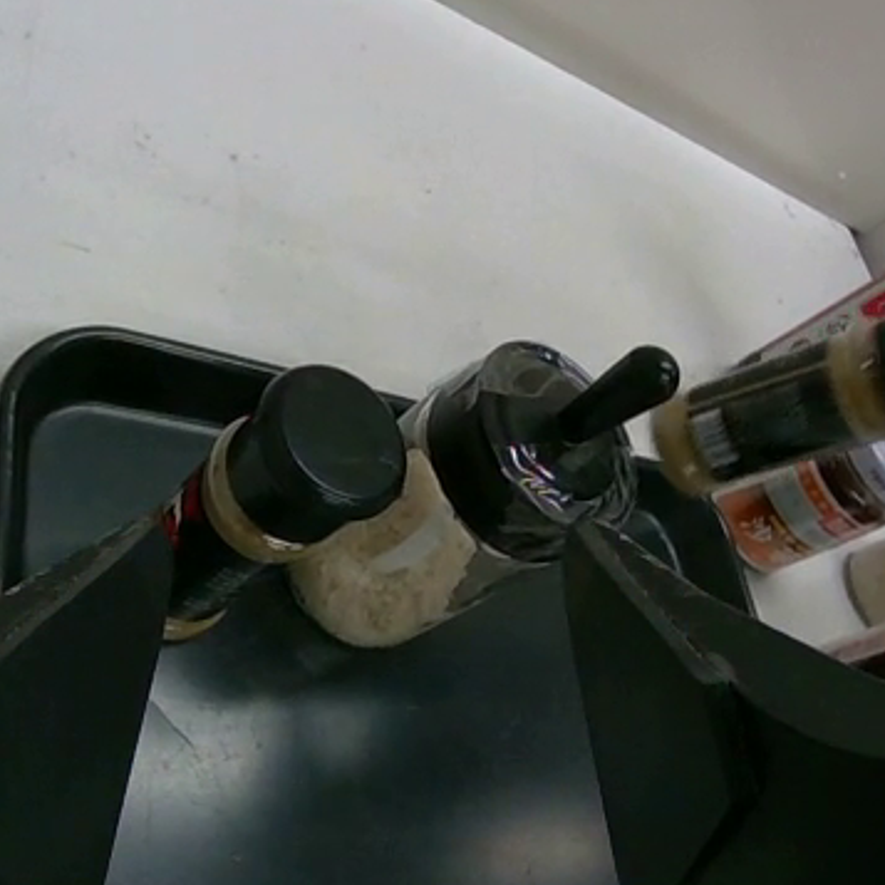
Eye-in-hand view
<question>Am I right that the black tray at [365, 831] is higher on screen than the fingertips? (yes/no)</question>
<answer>No</answer>
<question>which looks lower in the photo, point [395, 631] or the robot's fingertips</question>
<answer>Point [395, 631]</answer>
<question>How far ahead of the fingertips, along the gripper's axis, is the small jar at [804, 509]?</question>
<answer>7.4 inches</answer>
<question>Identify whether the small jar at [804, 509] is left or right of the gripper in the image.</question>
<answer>Right</answer>
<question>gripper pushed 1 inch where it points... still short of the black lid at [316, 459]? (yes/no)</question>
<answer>Yes</answer>
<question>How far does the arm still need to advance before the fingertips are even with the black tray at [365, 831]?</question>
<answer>0.6 inches</answer>
